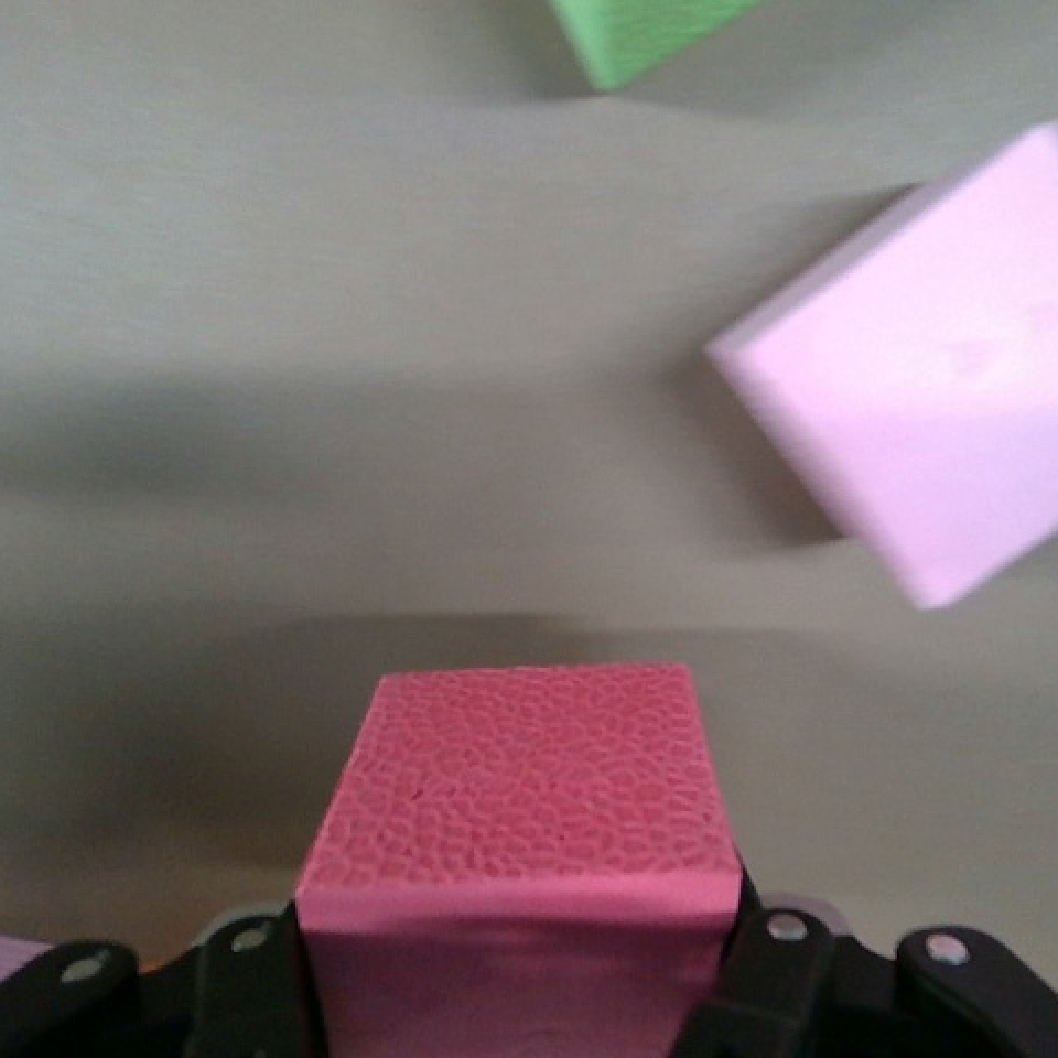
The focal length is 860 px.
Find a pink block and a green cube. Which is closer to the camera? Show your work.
Pink block: pixel (516, 891), depth ≈ 11.0 cm
Green cube: pixel (620, 38), depth ≈ 16.0 cm
Compare the depths: 11.0 < 16.0
Closer to the camera: pink block
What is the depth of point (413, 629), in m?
0.220
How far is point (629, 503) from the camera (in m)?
0.212
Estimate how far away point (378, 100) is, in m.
0.193
